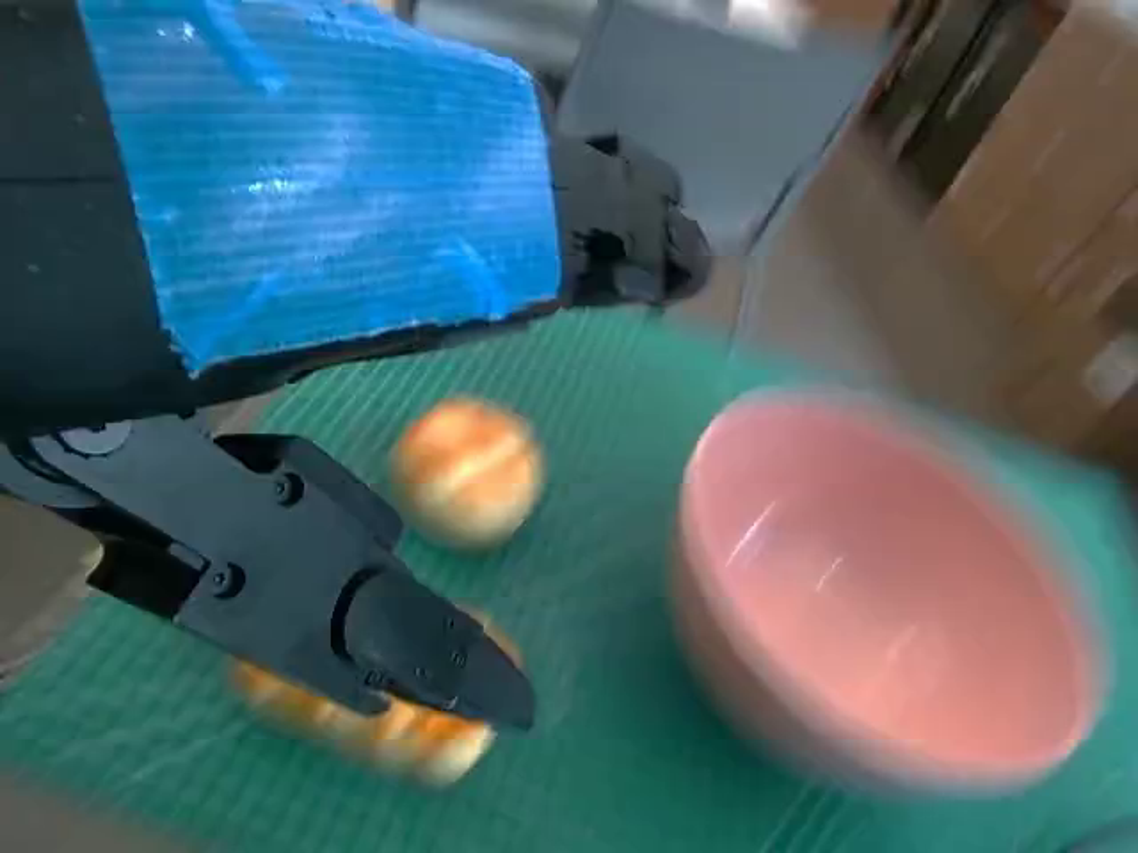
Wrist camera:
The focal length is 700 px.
Can I get the width of the bread roll @ (468, 466), in cm? Reply in plain English. I'd say 7.5 centimeters.
